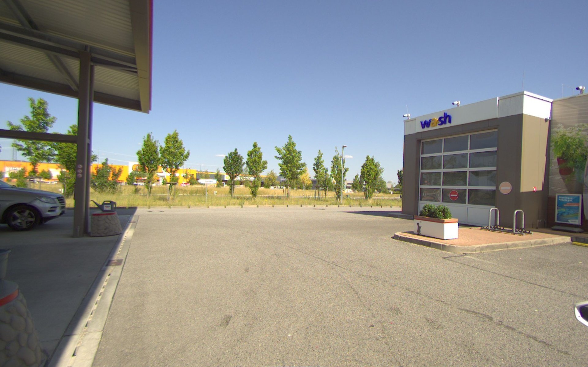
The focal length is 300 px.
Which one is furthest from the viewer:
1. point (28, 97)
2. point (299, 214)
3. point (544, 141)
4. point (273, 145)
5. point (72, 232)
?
point (273, 145)

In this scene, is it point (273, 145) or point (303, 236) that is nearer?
point (303, 236)

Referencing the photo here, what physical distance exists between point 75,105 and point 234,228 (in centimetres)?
526

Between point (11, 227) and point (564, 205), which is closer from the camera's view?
point (11, 227)

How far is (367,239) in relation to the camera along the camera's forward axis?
7.82m

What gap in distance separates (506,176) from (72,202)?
13.2m

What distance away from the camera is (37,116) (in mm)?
18956

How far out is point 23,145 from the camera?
19.6 meters

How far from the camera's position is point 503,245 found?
7.27 meters

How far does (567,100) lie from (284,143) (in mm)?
27891

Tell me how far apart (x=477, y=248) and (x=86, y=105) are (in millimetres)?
10701

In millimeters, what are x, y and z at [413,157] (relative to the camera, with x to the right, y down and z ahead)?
(5429, -1274, 13999)

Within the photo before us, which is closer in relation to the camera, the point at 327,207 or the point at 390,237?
the point at 390,237

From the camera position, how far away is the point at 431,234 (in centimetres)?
780

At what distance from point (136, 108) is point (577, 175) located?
17001mm

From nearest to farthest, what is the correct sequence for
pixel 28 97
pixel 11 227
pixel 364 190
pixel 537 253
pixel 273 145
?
pixel 537 253 → pixel 11 227 → pixel 28 97 → pixel 273 145 → pixel 364 190

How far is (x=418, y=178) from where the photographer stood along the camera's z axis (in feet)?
47.1

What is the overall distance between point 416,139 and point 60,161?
2437 cm

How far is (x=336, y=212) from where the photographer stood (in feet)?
51.7

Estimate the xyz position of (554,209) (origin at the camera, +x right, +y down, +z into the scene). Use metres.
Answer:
(8.61, 0.75, 10.05)

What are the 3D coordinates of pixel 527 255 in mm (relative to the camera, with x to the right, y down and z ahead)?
(4876, 1415, 6364)

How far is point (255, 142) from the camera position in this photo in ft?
89.4

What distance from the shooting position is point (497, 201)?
1051 cm
